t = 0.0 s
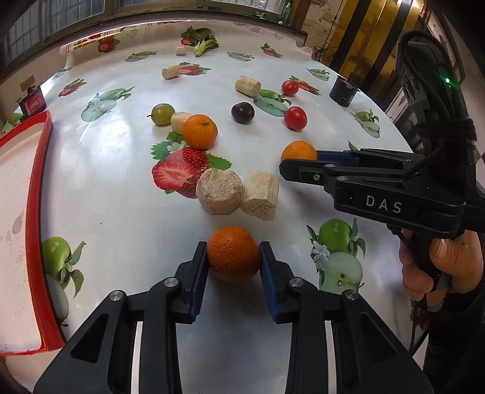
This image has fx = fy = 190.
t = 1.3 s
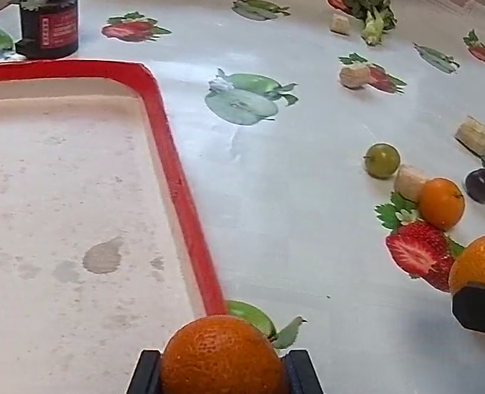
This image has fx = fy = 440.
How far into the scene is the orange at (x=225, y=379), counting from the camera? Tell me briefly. It's 9.4 cm away.
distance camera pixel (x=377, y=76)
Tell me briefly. That's 47.6 cm.
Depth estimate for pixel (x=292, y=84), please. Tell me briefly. Close to 41.2 cm.
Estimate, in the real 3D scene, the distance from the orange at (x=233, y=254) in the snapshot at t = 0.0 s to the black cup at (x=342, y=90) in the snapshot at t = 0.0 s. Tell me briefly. Best guess: 44.5 cm.
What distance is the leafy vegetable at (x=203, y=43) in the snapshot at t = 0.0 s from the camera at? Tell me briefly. It's roughly 35.1 cm from the lens.
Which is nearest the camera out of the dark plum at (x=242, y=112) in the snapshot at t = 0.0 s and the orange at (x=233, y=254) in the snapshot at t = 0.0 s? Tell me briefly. The nearer one is the orange.
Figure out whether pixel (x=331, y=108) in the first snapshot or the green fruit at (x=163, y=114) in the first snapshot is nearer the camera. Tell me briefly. The green fruit at (x=163, y=114) in the first snapshot is closer to the camera.
